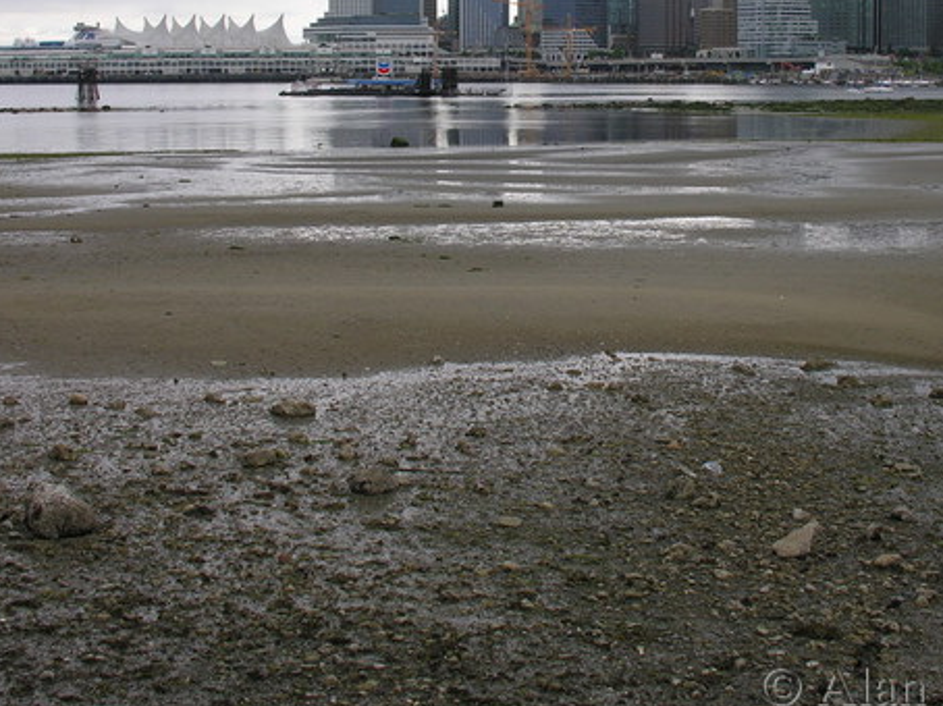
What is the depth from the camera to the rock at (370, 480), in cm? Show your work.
Edge pixels: (347, 486), (397, 478)
Physical size across the line of sight ≈ 21.5 cm
Size in pixels = √((397 − 347)² + (486 − 478)²) = 51 px
Focal length ≈ 1470 px
Depth = focal length × physical size / size in pixels = 1470 × 21.5 / 51 = 619.7 cm
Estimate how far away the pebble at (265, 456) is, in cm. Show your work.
Edge pixels: (238, 460), (286, 455)
Physical size across the line of sight ≈ 21.4 cm
Size in pixels = √((286 − 238)² + (460 − 455)²) = 48 px
Depth = focal length × physical size / size in pixels = 1470 × 21.4 / 48 = 655.4 cm
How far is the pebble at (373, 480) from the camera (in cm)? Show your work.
Edge pixels: (347, 486), (397, 476)
Physical size across the line of sight ≈ 21.3 cm
Size in pixels = √((397 − 347)² + (486 − 476)²) = 51 px
Depth = focal length × physical size / size in pixels = 1470 × 21.3 / 51 = 613.9 cm
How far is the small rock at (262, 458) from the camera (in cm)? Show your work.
Edge pixels: (239, 460), (286, 455)
Physical size across the line of sight ≈ 21.1 cm
Size in pixels = √((286 − 239)² + (460 − 455)²) = 47 px
Depth = focal length × physical size / size in pixels = 1470 × 21.1 / 47 = 659.9 cm
